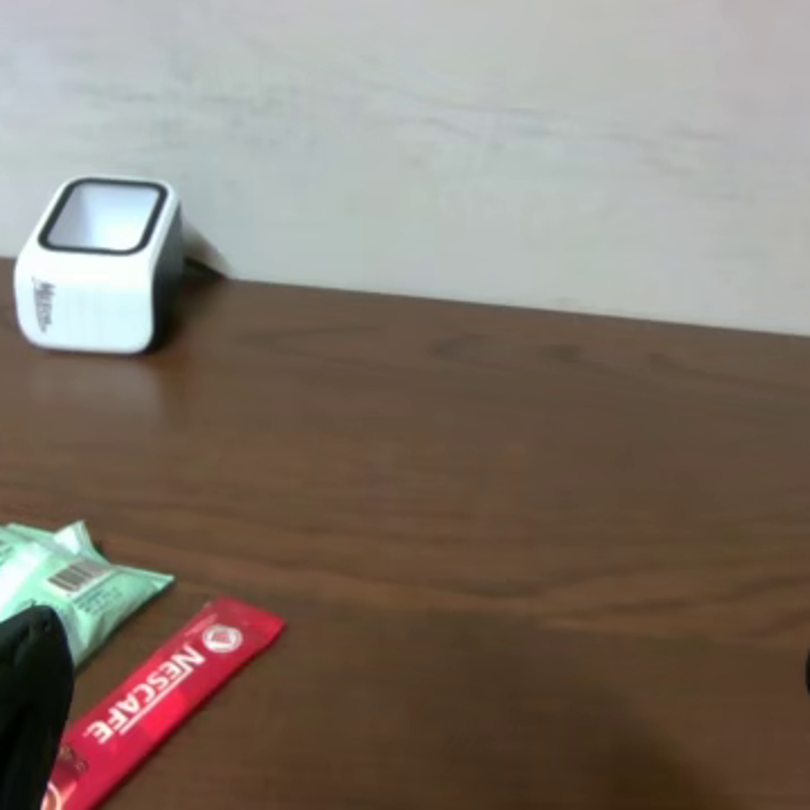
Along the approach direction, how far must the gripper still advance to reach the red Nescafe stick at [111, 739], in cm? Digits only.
10.4

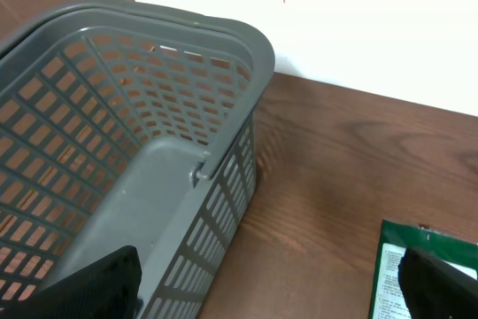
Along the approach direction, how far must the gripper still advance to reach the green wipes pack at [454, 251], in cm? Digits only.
25.2

